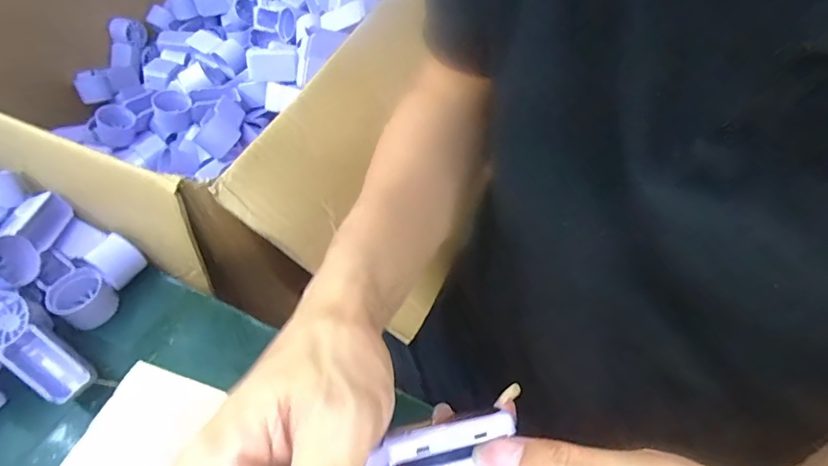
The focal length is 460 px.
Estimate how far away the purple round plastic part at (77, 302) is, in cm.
37.7
